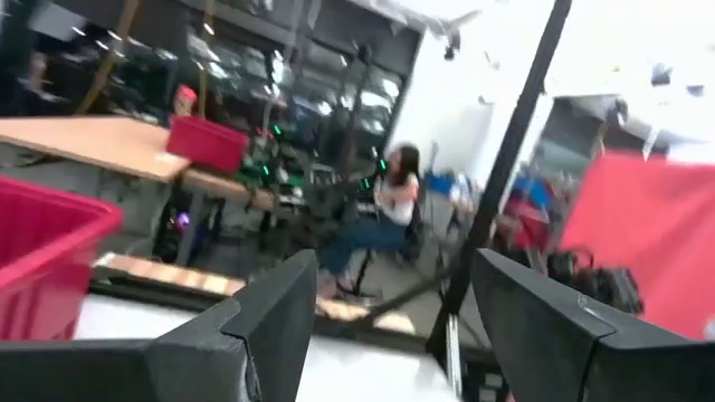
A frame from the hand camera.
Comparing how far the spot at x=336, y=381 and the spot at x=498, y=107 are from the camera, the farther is the spot at x=498, y=107.
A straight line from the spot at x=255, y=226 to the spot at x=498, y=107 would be 3.476 m long.
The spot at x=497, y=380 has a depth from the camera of 0.875 m.
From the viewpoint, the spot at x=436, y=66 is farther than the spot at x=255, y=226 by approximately 1.580 m.
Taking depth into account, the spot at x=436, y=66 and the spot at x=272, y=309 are 4.824 m apart.
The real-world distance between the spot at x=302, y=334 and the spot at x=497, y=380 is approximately 0.947 m.
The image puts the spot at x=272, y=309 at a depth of 0.069 m.
